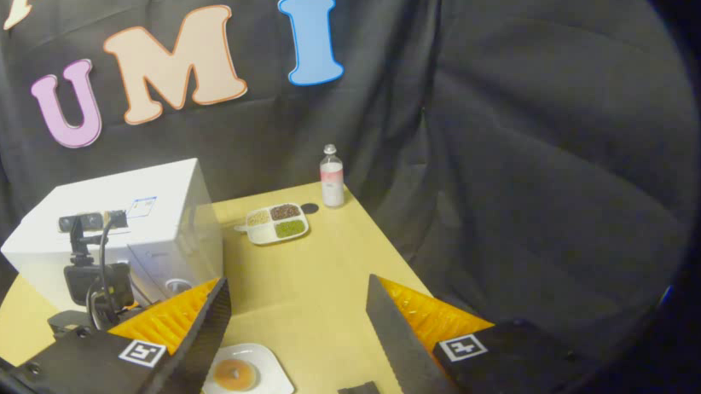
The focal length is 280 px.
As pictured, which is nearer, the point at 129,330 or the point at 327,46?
the point at 129,330

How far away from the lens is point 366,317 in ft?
1.506

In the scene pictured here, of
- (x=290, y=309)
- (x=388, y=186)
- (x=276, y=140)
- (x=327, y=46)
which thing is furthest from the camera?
(x=388, y=186)

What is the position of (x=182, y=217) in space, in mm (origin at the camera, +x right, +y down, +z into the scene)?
(-246, 40, 349)

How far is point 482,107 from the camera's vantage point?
26.55 inches

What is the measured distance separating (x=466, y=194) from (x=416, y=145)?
0.262 metres

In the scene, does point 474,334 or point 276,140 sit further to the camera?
point 276,140

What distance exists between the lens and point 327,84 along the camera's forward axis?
69.9 cm

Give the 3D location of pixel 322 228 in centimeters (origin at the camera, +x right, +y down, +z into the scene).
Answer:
(-6.8, 9.2, 68.5)

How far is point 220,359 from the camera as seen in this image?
0.352 metres

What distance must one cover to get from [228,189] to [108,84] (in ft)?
1.724

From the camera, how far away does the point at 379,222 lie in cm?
106.4

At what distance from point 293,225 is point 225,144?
0.322 meters

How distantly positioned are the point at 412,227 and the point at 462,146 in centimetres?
43.9

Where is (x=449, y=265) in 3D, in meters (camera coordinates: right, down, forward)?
(0.419, 0.323, 1.042)

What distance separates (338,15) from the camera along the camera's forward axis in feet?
1.912

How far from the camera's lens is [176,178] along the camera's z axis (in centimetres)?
43.5

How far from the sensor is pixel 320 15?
0.566 meters

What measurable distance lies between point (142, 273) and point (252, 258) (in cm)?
29.3

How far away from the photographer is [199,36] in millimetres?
486

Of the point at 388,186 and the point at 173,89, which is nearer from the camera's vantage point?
the point at 173,89

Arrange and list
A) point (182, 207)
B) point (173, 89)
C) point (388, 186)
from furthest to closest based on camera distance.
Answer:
point (388, 186) → point (173, 89) → point (182, 207)

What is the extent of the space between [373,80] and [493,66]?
1.184 feet
